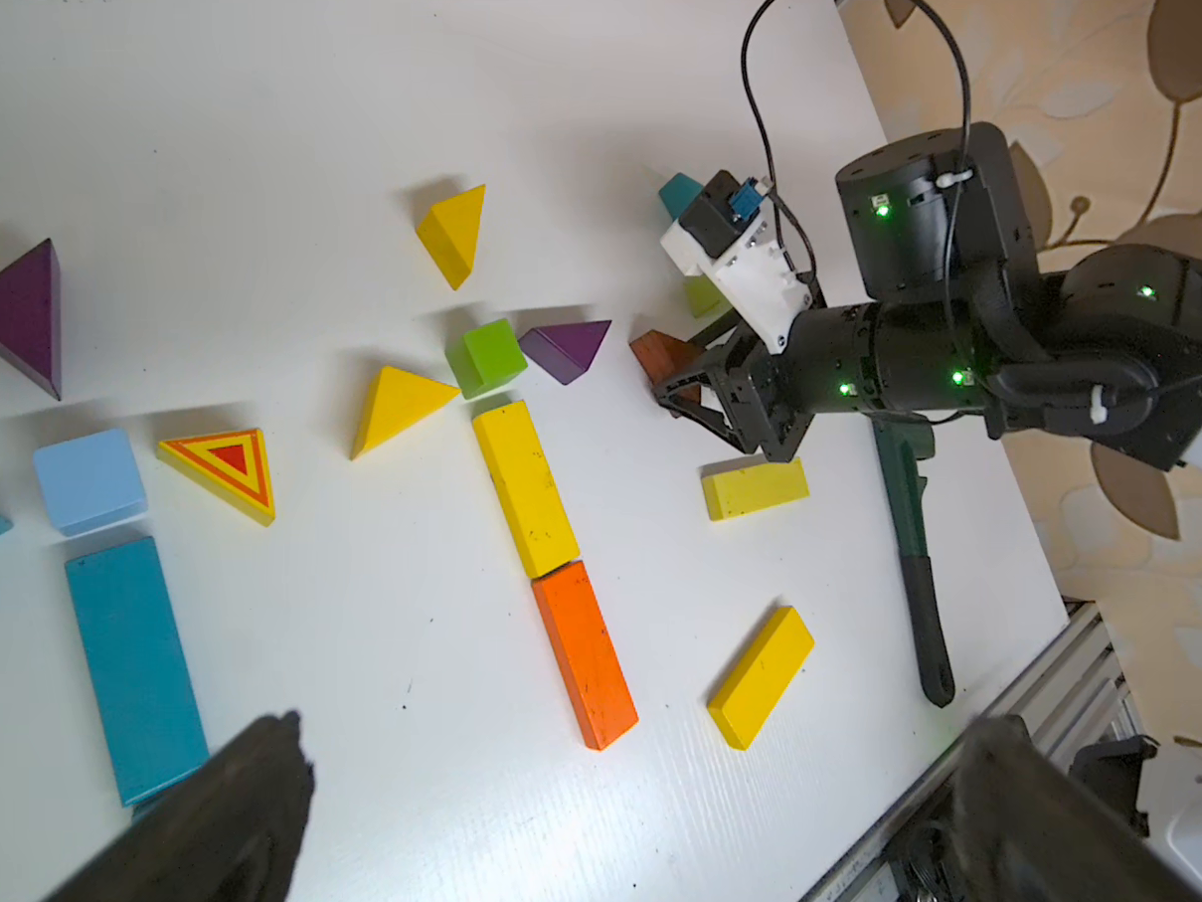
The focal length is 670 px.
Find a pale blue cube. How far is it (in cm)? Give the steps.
Position in the image: (90, 478)
Endpoints: (76, 439), (104, 528)
Size in pixels = √((104 - 76)² + (528 - 439)²) = 93 px
True size ≈ 3.4 cm
Distance from the camera = focal length × true size / size in pixels = 670 × 3.4 / 93 = 24.5 cm
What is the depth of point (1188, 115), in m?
0.598
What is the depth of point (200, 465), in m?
0.278
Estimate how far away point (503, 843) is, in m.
0.326
